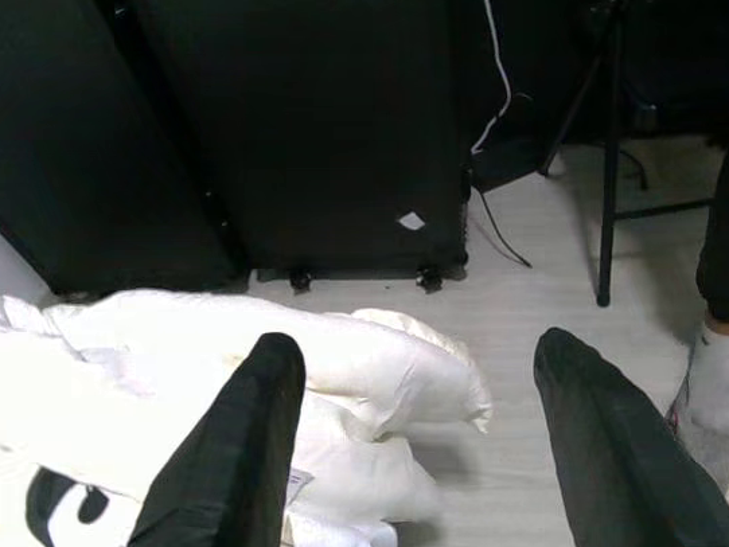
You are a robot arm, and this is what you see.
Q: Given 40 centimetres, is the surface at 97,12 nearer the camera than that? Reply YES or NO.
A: NO.
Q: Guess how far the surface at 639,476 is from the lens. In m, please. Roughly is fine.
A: Roughly 0.06 metres from the viewpoint.
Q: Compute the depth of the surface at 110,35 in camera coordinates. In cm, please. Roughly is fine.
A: Roughly 79 centimetres.
